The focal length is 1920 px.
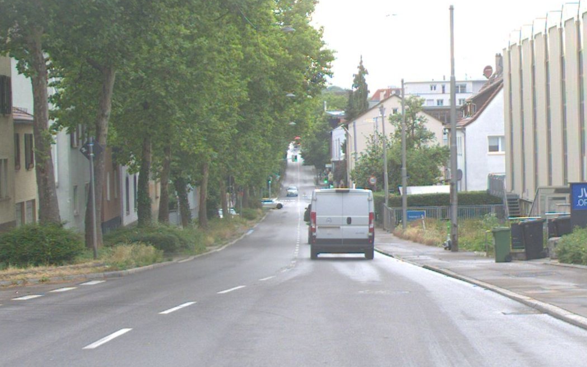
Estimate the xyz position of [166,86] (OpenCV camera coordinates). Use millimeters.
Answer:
(-3950, -2995, 59954)

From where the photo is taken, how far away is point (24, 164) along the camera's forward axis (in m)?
69.1

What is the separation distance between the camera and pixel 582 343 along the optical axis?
19279 mm

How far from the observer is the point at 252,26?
72269 millimetres

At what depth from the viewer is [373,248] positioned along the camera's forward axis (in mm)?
60743

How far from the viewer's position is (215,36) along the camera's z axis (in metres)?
61.4

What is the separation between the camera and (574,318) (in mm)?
23170

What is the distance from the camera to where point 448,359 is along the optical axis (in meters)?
17.4

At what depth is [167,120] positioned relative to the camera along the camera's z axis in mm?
60131

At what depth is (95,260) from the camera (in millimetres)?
40765
